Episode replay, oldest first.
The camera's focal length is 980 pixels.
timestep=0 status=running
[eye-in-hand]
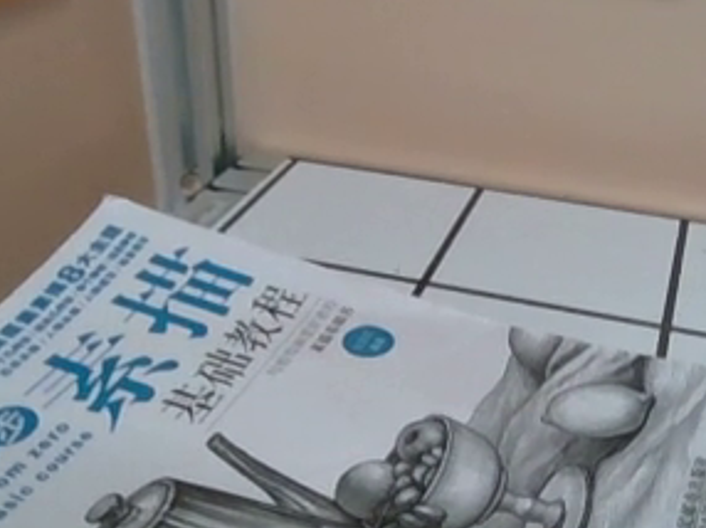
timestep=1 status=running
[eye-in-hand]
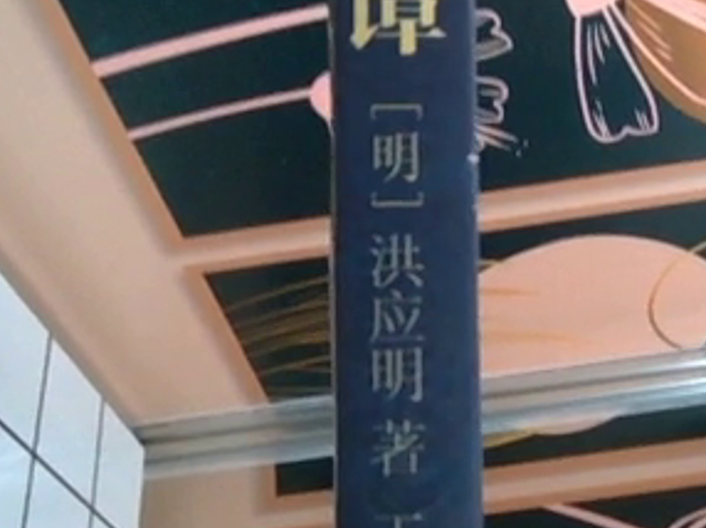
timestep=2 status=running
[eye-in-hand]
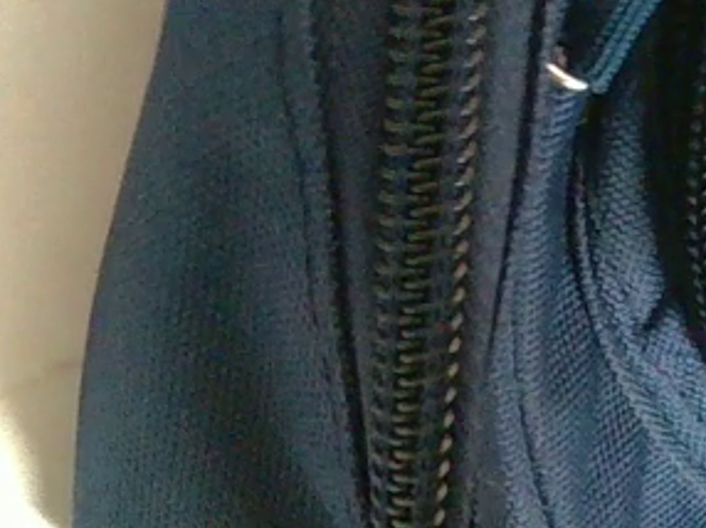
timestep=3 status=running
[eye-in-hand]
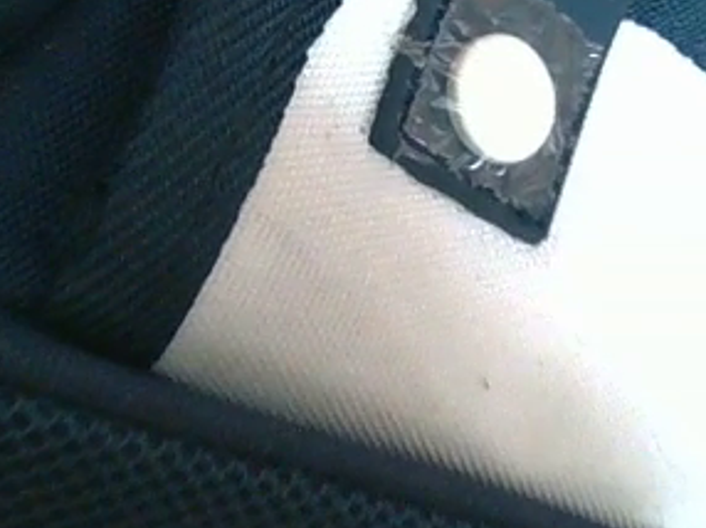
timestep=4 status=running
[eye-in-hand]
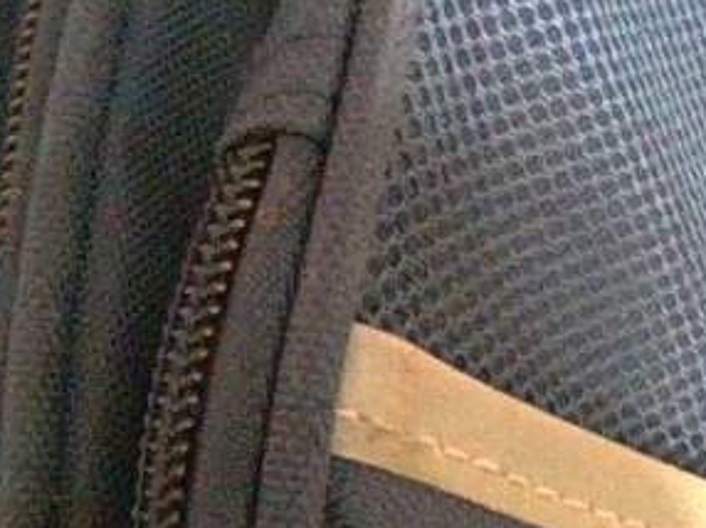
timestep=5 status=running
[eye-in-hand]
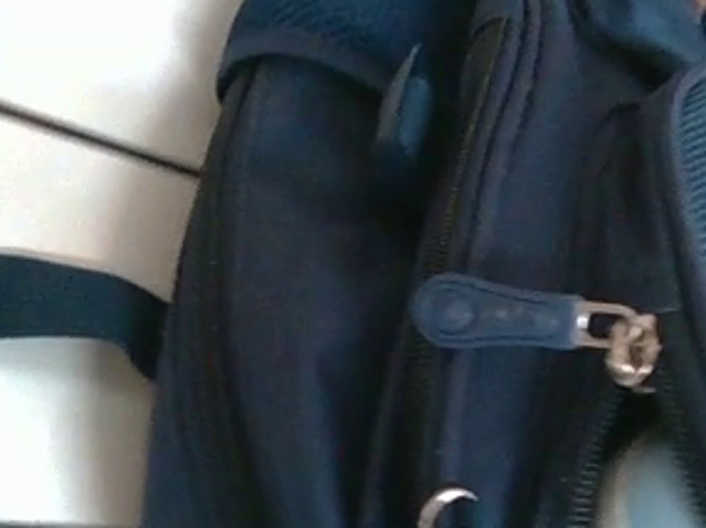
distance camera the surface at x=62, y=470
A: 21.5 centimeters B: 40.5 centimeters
A
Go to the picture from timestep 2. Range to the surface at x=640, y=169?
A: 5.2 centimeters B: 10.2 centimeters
B
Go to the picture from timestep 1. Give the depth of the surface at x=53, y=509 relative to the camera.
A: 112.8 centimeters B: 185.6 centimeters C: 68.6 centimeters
C
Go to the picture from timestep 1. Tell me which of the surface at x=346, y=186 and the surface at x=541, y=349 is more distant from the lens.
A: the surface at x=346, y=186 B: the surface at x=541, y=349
B
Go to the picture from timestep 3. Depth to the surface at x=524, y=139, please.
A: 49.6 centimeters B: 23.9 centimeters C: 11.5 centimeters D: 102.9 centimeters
C
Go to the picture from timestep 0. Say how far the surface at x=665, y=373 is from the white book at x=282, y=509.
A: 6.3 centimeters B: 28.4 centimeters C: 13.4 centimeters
C
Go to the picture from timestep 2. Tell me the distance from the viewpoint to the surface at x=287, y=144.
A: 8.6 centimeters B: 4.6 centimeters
A
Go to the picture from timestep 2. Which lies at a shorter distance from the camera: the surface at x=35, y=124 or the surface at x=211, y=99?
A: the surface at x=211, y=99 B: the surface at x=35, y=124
A
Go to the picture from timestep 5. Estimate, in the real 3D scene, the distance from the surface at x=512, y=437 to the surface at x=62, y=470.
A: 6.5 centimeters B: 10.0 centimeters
B
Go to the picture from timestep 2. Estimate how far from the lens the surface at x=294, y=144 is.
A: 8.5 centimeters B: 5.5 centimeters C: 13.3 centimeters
A
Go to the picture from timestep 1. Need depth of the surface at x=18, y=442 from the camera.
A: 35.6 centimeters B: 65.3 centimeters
B
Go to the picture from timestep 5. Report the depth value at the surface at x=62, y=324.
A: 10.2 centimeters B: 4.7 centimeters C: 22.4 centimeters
C
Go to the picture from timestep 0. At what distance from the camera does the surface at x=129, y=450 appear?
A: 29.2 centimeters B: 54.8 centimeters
A
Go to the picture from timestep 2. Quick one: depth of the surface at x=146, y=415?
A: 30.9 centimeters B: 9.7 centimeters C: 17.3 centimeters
B
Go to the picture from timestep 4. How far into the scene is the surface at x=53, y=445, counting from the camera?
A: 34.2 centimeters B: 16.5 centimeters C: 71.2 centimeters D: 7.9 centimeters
D
